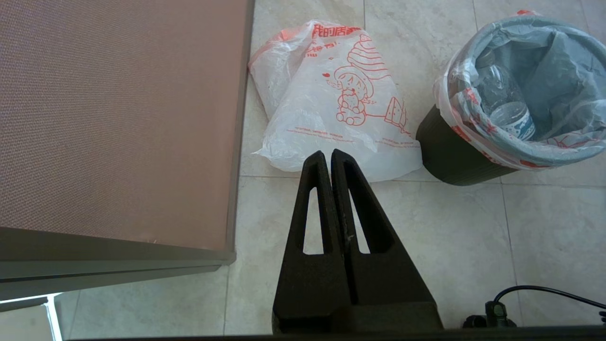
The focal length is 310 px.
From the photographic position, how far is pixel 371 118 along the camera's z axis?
646 mm

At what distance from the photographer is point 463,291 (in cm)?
65.3

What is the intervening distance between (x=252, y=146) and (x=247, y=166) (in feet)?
0.165

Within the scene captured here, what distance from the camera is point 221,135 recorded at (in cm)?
54.5

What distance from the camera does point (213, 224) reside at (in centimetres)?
51.6

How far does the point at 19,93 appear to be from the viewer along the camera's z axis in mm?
169

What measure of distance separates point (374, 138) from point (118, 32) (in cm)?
48.7

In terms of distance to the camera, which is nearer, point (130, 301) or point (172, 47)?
point (172, 47)

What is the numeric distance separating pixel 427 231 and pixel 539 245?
0.249 m

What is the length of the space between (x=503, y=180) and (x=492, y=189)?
3.9 centimetres

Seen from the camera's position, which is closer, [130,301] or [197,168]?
[197,168]

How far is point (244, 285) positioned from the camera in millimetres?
637

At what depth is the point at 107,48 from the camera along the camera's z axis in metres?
0.233

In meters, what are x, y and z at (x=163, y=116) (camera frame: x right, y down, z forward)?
(-0.144, -0.059, 0.322)

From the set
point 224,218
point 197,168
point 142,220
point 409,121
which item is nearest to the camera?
point 142,220

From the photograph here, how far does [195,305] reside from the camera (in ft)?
2.050

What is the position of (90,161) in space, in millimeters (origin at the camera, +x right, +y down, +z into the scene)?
(-150, -8, 219)

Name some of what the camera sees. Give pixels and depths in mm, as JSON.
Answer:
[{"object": "new bag", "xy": [331, 104], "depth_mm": 617}, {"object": "bin", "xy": [450, 156], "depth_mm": 606}]
